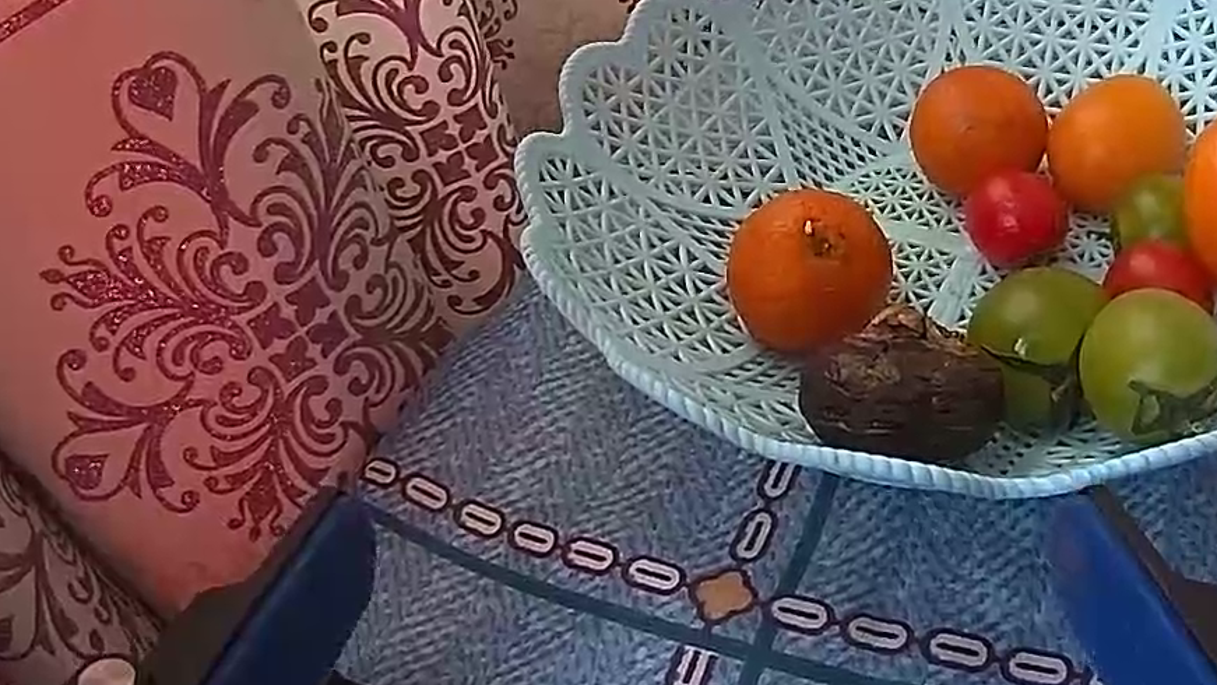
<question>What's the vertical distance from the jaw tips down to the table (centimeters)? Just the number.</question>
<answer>4.5</answer>
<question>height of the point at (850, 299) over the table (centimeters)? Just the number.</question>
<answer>2.0</answer>
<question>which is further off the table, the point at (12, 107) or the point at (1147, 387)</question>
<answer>point at (12, 107)</answer>
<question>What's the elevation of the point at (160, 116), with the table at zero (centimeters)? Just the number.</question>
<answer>10.3</answer>
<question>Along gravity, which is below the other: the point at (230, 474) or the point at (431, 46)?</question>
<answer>point at (230, 474)</answer>
